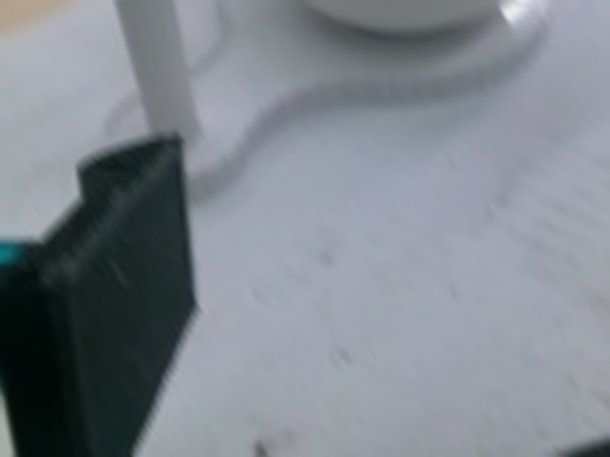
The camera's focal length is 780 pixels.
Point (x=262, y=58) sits 34cm from the camera.
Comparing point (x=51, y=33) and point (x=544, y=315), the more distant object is point (x=51, y=33).
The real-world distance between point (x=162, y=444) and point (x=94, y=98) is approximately 17cm.
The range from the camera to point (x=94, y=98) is 35cm.
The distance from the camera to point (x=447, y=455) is 24cm.
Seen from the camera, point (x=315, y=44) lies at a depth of 35cm.
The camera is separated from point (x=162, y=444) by 25cm.
